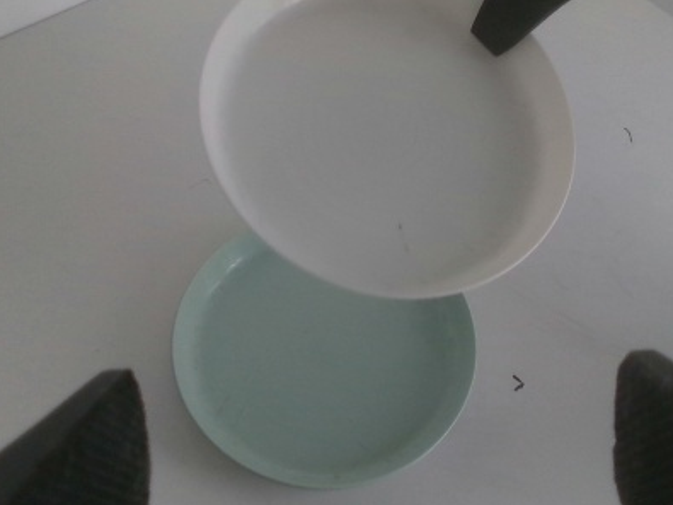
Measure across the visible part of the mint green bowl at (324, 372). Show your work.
Real size ≈ 18.5 cm
Edges: (174, 332), (457, 414)
Size in pixels = √((457 - 174)² + (414 - 332)²) = 295 px
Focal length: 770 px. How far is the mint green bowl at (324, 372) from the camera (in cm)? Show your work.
Depth = focal length · real size / size in pixels = 770 · 18.5 / 295 = 48.3 cm
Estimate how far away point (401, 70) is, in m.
0.40
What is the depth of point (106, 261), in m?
0.55
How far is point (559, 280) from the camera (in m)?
0.57
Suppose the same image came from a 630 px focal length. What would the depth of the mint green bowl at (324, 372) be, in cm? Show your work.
Depth = focal length · real size / size in pixels = 630 · 18.5 / 295 = 39.5 cm
